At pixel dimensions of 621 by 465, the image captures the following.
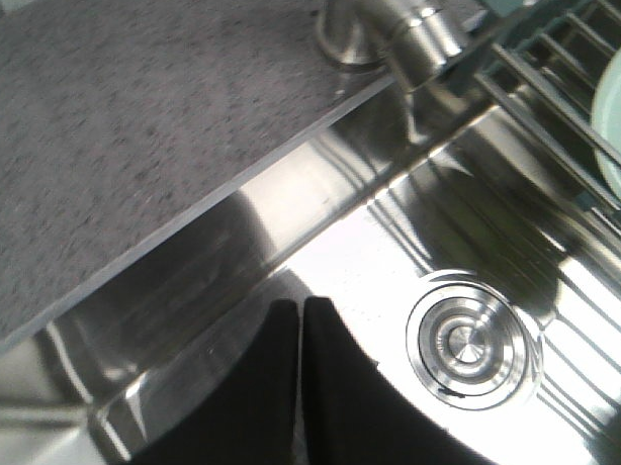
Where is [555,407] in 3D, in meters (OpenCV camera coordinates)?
(0.216, 0.154, 0.454)

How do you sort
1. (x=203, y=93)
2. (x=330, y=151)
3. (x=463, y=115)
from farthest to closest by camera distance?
(x=463, y=115)
(x=330, y=151)
(x=203, y=93)

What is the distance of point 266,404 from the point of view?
0.243 ft

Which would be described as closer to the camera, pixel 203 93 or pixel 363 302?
pixel 203 93

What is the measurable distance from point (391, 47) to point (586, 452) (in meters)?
0.39

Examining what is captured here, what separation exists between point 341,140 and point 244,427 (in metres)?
0.28

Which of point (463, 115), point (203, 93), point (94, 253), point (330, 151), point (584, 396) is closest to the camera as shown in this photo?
point (94, 253)

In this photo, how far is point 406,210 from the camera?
1.651 feet

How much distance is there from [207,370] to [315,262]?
0.447 ft

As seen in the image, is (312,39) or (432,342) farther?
(432,342)

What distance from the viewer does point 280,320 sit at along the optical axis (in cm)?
10.2

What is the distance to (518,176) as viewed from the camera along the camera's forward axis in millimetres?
524

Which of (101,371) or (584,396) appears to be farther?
(584,396)

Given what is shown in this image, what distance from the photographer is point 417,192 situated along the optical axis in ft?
1.67

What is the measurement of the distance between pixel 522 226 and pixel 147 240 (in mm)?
387

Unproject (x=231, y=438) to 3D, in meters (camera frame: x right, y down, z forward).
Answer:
(-0.010, 0.026, 0.065)

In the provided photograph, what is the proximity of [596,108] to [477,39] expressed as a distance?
11.5 centimetres

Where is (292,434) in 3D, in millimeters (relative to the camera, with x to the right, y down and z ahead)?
(-2, 27, 69)

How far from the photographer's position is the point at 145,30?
0.31 meters

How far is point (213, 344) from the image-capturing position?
442 mm

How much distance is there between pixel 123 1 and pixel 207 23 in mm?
58

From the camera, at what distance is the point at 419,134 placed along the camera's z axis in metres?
0.47

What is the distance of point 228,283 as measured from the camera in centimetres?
40.6
